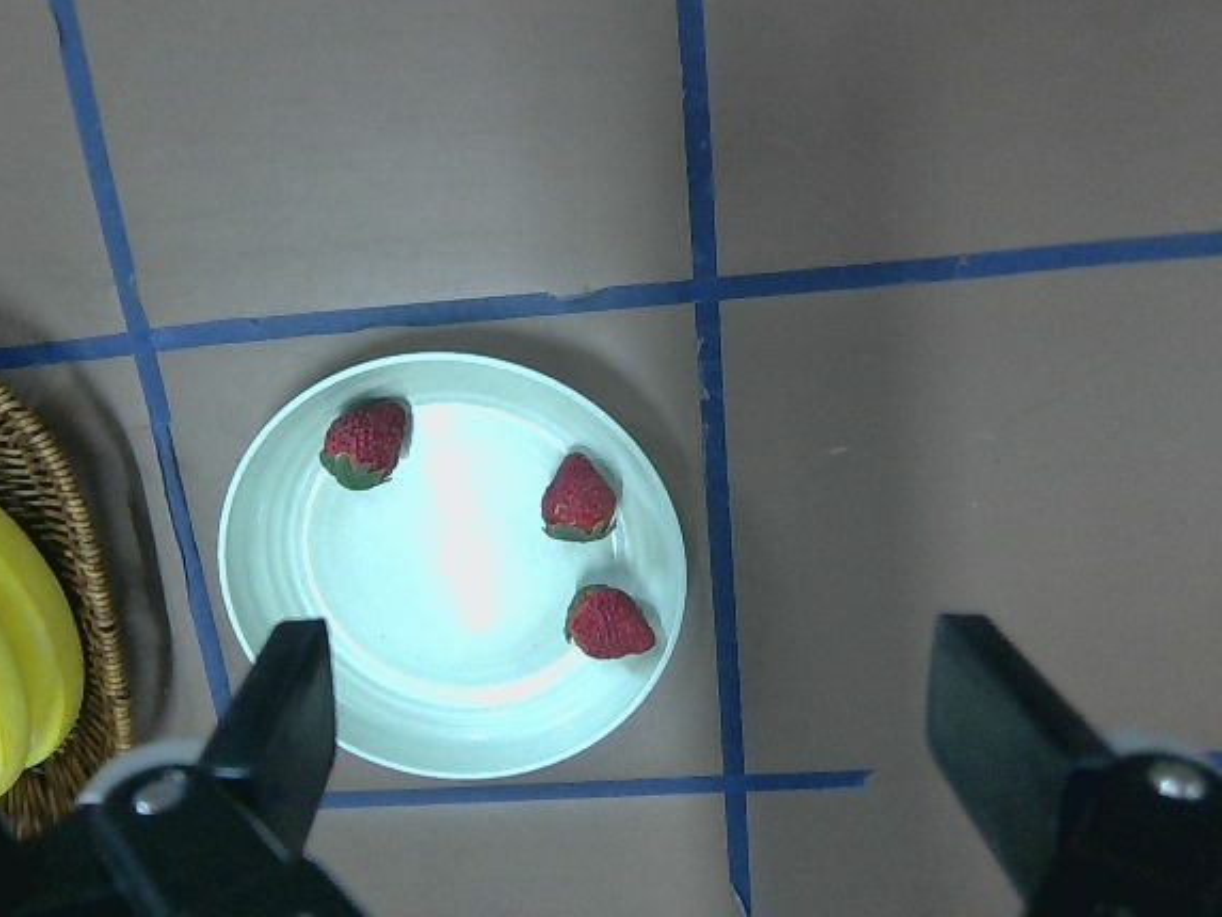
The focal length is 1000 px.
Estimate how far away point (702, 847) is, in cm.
47.7
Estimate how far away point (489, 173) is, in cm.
39.2
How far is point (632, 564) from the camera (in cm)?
42.4
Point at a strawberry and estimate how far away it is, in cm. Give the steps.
Position in the image: (608, 628)
Endpoints: (566, 621), (647, 621)
Apparent span = 647 - 566 = 81 px
Actual span ~ 3.4 cm
Depth = focal length * actual span / apparent span = 1000 * 3.4 / 81 = 42.0 cm
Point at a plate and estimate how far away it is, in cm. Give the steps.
Position in the image: (433, 574)
Endpoints: (290, 403), (621, 719)
Apparent span = sqrt((621 - 290)**2 + (719 - 403)**2) = 458 px
Actual span ~ 19.5 cm
Depth = focal length * actual span / apparent span = 1000 * 19.5 / 458 = 42.6 cm
